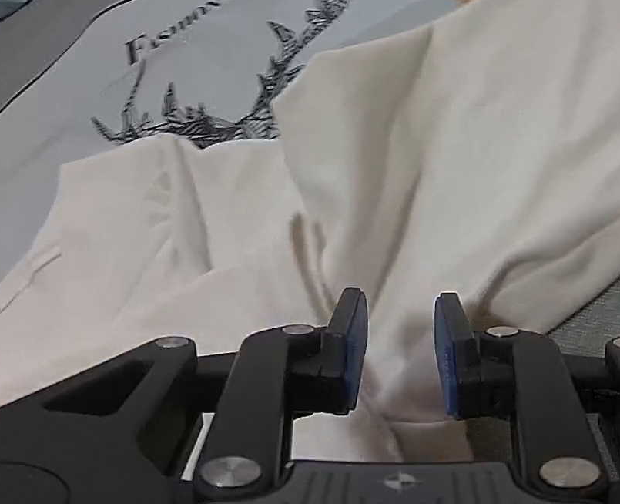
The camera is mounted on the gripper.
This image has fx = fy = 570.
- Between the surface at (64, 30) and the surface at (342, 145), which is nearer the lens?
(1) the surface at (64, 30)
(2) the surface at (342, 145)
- 2
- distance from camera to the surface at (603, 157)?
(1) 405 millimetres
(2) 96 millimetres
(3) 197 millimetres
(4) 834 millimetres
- 3
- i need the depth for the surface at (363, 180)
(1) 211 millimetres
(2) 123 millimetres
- 1
